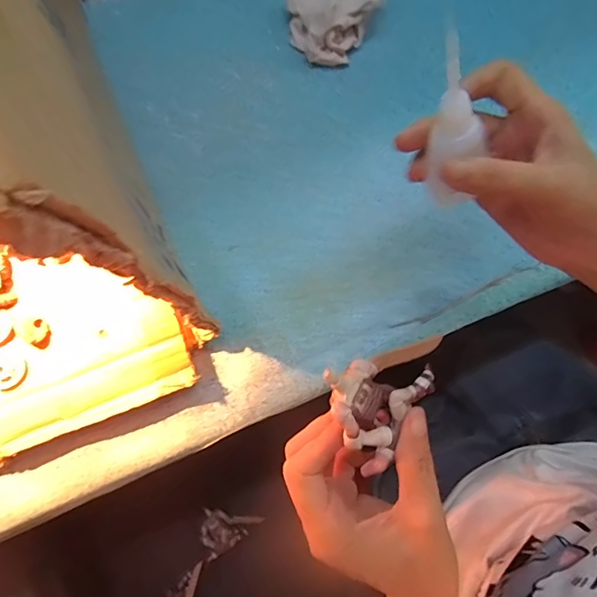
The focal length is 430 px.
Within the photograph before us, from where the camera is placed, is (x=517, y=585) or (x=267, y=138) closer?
(x=517, y=585)

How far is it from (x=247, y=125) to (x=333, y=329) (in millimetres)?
186

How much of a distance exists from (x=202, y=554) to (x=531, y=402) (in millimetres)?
466

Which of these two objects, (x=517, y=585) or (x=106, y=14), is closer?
(x=517, y=585)

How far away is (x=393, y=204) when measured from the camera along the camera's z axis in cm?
34.2

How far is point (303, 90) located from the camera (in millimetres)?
368

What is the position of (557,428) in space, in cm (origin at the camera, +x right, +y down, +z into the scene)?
(27.7, 13.9, 44.4)

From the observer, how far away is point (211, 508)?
0.581 m

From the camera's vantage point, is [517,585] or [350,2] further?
[350,2]

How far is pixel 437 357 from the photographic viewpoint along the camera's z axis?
0.504m

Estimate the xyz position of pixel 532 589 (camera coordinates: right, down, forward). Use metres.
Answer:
(0.144, 0.178, 0.254)

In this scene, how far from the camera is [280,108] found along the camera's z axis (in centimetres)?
36.5

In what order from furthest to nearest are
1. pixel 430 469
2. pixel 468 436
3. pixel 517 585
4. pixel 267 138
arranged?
pixel 468 436 → pixel 267 138 → pixel 517 585 → pixel 430 469

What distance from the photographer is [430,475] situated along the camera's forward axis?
0.205 metres

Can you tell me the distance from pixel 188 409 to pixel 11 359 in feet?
0.421

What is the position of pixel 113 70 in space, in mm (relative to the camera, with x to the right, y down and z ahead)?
(-157, -195, 378)

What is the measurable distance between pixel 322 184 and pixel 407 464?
0.228 m

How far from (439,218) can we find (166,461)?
27.5 centimetres

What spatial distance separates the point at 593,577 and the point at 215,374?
26.4cm

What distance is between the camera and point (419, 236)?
1.102 feet

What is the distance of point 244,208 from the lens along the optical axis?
0.349m

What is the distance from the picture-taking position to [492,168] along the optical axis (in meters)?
0.215

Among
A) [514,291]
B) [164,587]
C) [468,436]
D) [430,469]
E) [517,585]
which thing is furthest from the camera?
[164,587]
